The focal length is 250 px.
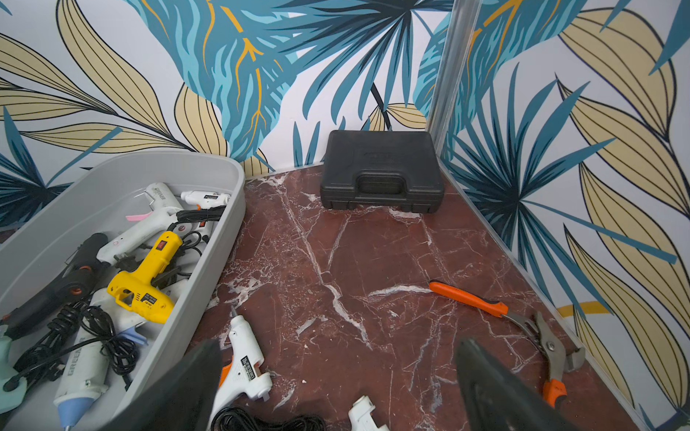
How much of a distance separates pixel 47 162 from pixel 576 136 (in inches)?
35.93

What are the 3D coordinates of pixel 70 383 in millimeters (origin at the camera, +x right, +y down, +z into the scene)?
(-335, 192, 291)

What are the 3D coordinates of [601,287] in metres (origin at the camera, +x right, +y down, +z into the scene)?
(0.356, 0.093, 0.359)

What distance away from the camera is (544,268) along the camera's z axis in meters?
0.44

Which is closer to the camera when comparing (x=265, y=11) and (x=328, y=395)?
(x=328, y=395)

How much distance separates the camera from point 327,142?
60.8 centimetres

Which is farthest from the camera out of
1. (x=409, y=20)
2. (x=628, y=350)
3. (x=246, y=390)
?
(x=409, y=20)

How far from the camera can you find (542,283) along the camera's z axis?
45.2 cm

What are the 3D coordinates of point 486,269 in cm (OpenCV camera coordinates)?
(23.8, 8.5, 42.9)

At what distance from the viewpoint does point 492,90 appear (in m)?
0.47

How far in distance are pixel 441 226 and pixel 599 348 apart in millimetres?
272

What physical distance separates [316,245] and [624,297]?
436mm

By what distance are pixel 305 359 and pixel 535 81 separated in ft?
1.69

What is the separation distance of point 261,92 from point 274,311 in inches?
15.37

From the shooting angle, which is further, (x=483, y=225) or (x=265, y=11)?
(x=483, y=225)

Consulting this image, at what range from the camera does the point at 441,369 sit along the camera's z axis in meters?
0.34

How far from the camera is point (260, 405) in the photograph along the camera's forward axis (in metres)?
0.32

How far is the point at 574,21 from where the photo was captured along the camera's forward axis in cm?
32.2

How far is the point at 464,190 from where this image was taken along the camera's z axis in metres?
0.61

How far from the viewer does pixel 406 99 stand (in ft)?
1.92

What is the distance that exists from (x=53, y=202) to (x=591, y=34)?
2.742 feet

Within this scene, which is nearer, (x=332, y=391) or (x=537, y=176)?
(x=332, y=391)

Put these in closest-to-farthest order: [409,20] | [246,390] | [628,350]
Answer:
[246,390], [628,350], [409,20]
